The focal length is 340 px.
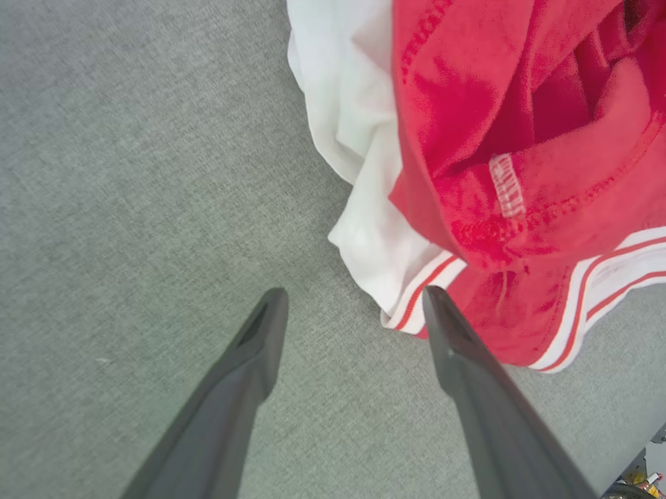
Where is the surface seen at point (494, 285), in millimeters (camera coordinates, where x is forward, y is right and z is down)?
(144, 71, 16)

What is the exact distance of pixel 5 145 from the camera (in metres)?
0.12

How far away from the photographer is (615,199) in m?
0.09

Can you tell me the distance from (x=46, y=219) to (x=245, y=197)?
0.228 ft

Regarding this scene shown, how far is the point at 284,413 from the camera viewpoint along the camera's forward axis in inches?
5.63

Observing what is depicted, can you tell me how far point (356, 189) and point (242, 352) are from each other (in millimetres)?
64

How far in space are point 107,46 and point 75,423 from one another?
141 mm

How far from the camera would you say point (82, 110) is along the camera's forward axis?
12.6 centimetres

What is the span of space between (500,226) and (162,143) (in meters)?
0.12

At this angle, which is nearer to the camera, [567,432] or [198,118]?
[198,118]

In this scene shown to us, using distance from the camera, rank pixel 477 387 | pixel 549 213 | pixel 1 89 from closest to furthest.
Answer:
1. pixel 477 387
2. pixel 549 213
3. pixel 1 89

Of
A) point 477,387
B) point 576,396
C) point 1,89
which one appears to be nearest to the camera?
point 477,387

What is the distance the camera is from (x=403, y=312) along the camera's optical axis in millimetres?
136

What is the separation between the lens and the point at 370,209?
0.12 m

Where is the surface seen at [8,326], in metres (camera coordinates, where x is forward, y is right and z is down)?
(0.125, -0.115, 0.027)

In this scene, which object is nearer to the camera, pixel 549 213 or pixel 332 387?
pixel 549 213

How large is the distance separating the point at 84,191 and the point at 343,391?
0.13 meters

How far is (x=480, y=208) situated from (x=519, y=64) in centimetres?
4.7

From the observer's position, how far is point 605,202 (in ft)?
0.31

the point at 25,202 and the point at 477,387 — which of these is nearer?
the point at 477,387

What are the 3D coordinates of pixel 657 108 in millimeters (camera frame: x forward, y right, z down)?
(100, 110, -48)

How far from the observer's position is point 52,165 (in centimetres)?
12.5

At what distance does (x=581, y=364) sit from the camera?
17.8cm
